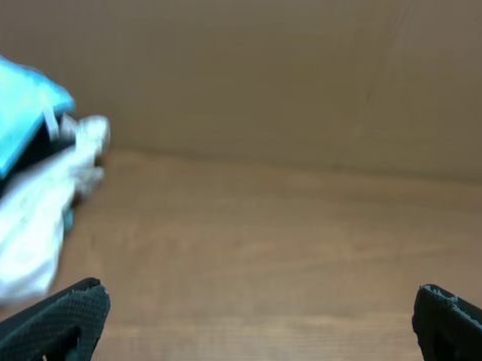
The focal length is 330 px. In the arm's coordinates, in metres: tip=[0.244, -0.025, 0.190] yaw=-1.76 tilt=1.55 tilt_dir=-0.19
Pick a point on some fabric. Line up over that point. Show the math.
Fabric: at (0, 252)
Spot straight below the gripper: below the image
Gap right in the image: about -0.211 m
Gap up in the image: about 0.165 m
Image right, in the arm's axes = (cos(yaw), sin(yaw)) = (cos(-1.76), sin(-1.76)) = (-0.188, -0.982)
Image up, in the arm's axes = (-sin(yaw), cos(yaw)) = (0.982, -0.188)
Move = gap right * image right + gap up * image up = -0.211 * (-0.188, -0.982) + 0.165 * (0.982, -0.188) = (0.202, 0.176) m
Goal = tip + move = (0.244, -0.025) + (0.202, 0.176) = (0.446, 0.151) m
Length of the move = sqrt(0.202^2 + 0.176^2) = 0.268 m
Lined up to begin with (within 0.02 m)? 0.268 >= 0.02, so no
